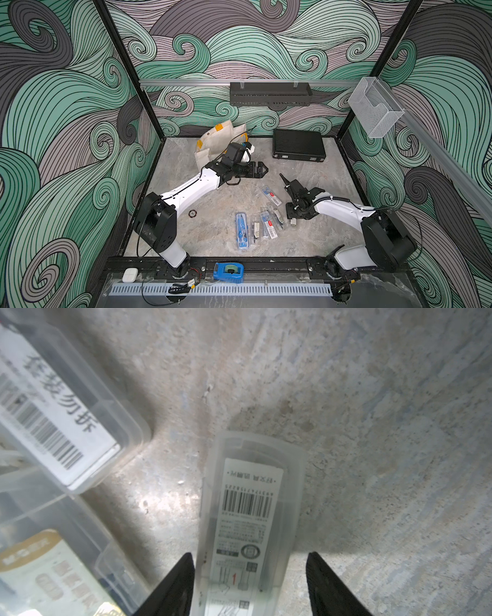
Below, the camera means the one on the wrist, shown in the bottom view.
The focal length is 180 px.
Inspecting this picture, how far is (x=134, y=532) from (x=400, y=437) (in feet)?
0.500

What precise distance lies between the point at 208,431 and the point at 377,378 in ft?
0.278

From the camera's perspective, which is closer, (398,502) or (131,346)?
(131,346)

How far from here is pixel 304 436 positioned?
0.093m

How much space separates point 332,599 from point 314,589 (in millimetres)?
24

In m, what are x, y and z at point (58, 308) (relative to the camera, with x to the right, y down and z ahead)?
(-0.078, -0.060, 0.076)

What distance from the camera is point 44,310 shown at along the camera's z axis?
0.247 feet

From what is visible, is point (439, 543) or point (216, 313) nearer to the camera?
point (216, 313)

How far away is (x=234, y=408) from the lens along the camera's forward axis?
0.089m

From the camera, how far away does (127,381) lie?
84 millimetres

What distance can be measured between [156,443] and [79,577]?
70 millimetres

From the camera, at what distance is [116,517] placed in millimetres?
103

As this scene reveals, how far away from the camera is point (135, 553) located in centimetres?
11.0

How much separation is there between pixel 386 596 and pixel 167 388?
178 millimetres

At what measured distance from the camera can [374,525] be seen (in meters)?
0.107

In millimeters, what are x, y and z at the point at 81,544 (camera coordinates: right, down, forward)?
(-79, 37, 89)

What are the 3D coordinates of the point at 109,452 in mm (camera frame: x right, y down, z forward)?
(-58, -4, 78)

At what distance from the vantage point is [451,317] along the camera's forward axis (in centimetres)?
8.0

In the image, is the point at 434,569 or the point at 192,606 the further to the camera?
the point at 434,569

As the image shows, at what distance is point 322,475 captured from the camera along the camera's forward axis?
9.9 cm
